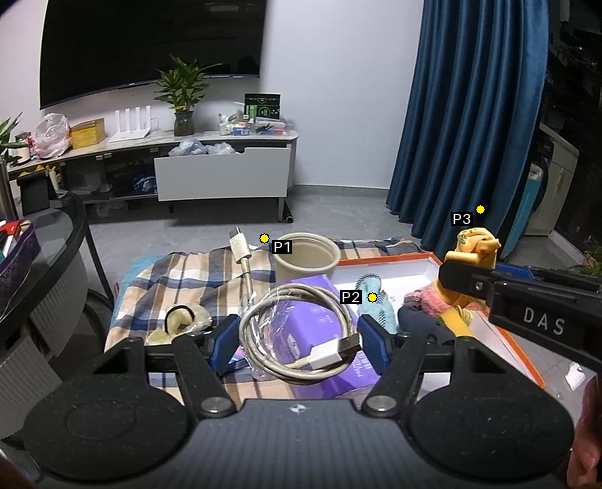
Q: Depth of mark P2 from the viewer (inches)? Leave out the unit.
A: 16.0
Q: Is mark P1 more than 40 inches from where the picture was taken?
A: Yes.
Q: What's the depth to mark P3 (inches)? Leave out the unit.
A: 39.5
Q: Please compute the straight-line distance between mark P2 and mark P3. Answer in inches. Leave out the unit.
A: 36.6
